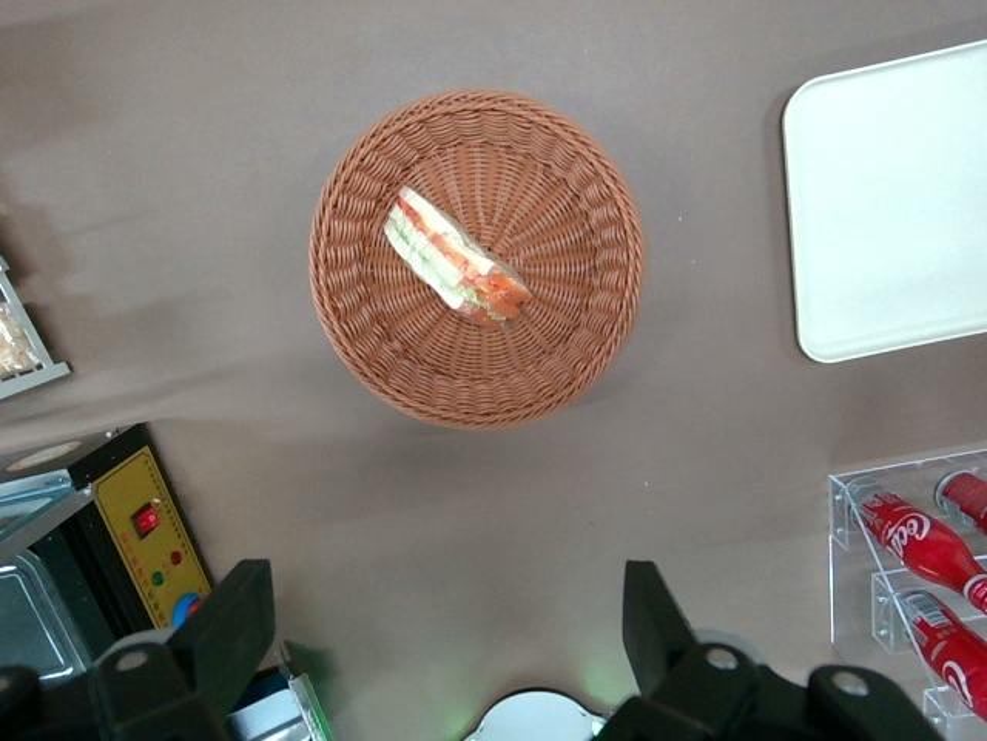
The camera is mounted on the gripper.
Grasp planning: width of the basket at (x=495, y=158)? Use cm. Around 28.9 cm
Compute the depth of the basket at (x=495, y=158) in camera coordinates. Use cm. Around 53.8 cm
